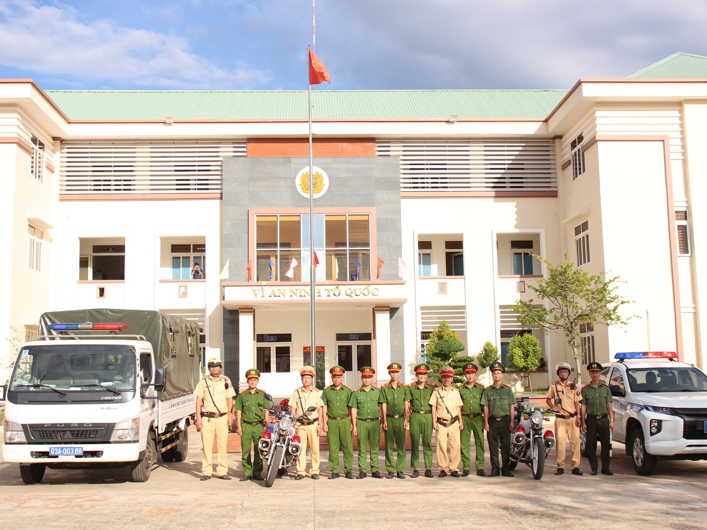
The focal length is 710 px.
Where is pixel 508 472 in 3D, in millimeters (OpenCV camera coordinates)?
(2235, 2986, 10209)

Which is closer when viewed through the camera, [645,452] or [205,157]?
[645,452]

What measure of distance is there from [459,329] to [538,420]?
1635cm

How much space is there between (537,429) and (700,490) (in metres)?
2.16

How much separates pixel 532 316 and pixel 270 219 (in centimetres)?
981

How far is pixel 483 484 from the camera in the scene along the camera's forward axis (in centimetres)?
955

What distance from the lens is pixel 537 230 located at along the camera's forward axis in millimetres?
26390

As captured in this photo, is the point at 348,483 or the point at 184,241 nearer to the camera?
the point at 348,483

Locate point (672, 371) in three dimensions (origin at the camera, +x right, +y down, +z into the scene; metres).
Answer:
(5.17, 1.72, 11.44)

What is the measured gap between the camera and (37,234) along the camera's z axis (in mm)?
24663

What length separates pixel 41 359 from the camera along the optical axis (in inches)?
387

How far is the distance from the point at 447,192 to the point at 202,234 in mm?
9146

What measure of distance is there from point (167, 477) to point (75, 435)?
5.92 ft

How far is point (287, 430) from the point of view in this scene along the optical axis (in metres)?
9.90

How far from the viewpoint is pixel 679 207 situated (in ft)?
73.8

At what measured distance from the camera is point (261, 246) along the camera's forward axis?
25505mm

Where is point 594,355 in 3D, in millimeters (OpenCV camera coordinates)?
(7865, 2971, 23136)

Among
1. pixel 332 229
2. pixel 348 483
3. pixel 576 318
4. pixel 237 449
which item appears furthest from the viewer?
pixel 332 229

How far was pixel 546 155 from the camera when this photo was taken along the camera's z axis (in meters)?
26.9

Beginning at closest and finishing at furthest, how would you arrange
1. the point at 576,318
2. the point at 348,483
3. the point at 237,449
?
the point at 348,483
the point at 237,449
the point at 576,318

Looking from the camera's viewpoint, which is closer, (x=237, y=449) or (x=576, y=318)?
(x=237, y=449)

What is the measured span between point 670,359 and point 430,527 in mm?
6802

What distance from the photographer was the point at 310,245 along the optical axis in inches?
945
